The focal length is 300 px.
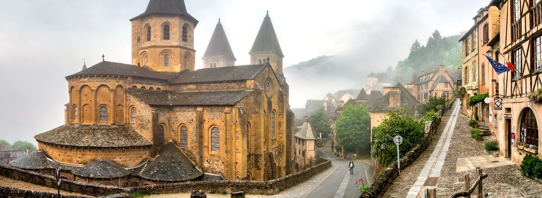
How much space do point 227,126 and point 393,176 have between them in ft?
42.0

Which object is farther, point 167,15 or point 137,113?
point 167,15

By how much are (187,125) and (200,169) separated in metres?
3.89

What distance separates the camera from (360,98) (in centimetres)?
6353

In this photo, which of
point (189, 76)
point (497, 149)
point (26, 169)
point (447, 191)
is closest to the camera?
point (447, 191)

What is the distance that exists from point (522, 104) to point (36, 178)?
24675mm

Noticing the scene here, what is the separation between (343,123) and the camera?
1764 inches

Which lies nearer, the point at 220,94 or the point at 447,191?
the point at 447,191

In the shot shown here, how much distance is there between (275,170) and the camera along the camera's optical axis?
26.5 meters

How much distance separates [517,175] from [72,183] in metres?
21.1

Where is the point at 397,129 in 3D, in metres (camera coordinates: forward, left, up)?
(19.88, -8.46, -2.03)

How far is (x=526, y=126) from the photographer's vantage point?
41.2ft

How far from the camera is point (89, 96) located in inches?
988

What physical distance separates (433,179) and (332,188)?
11.0 meters

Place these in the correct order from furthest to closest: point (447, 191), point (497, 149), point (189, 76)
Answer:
point (189, 76), point (497, 149), point (447, 191)

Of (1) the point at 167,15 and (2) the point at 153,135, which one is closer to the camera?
(2) the point at 153,135

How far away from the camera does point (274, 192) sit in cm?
2011

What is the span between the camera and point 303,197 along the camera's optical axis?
2022cm

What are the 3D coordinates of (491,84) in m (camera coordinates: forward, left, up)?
(18.00, -13.32, 0.86)

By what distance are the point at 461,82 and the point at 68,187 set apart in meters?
38.2

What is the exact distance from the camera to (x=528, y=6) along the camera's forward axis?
39.1 feet

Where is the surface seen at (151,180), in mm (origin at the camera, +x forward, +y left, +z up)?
(21031, 8455, -5720)

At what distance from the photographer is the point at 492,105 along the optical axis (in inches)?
765
